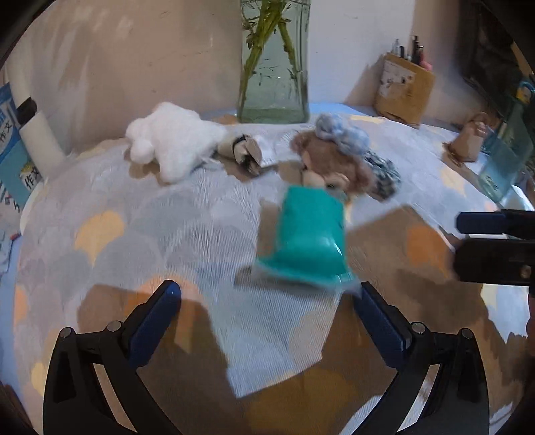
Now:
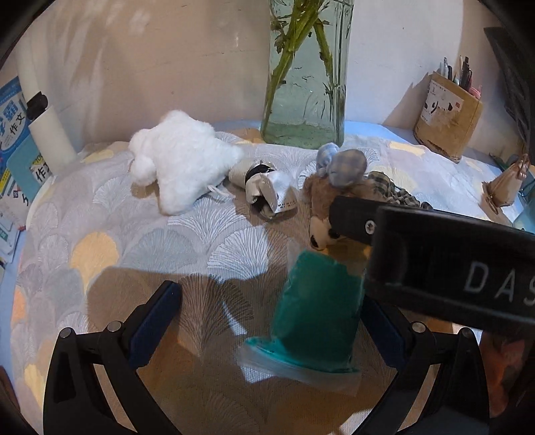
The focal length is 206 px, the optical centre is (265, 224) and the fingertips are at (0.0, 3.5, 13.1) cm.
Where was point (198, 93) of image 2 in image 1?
[178, 89]
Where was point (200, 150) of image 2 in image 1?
[193, 128]
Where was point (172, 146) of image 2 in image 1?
[169, 126]
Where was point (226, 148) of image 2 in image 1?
[214, 127]
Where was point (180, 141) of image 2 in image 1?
[175, 122]
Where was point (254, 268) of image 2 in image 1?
[250, 215]
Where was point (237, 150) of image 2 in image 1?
[222, 128]
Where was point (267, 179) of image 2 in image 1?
[252, 139]
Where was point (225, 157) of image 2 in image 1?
[214, 133]
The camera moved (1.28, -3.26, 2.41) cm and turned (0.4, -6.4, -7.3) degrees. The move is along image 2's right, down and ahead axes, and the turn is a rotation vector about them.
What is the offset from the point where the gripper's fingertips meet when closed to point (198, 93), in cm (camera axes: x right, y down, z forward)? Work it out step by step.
Match in image 1: (178, 89)
Lens distortion: too large to triangulate
Estimated depth ≈ 20.6 cm
Right of the camera ≈ -8.2 cm
Down from the camera ≈ -16.0 cm
From the fingertips = (right, down, depth) - fingertips = (-8.2, -16.0, 20.6) - (0.0, 3.5, 13.1) = (-8.2, -19.5, 7.5) cm
Between the fingers? no
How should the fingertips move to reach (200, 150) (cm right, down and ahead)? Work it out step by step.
Match in image 1: (193, 128)
Lens distortion: too large to triangulate
Estimated depth ≈ 13.7 cm
Right of the camera ≈ -4.7 cm
Down from the camera ≈ -5.3 cm
From the fingertips = (right, down, depth) - fingertips = (-4.7, -5.3, 13.7) - (0.0, 3.5, 13.1) = (-4.7, -8.8, 0.6) cm
Between the fingers? no
